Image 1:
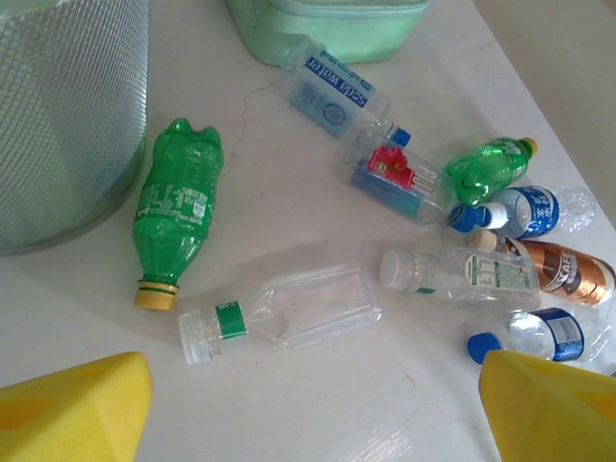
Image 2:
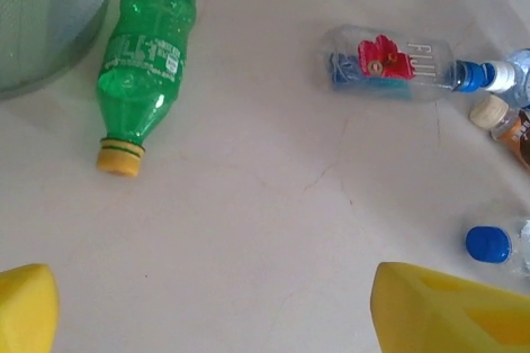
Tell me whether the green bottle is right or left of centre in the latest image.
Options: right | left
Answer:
left
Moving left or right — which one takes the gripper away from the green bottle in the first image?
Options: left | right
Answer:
right
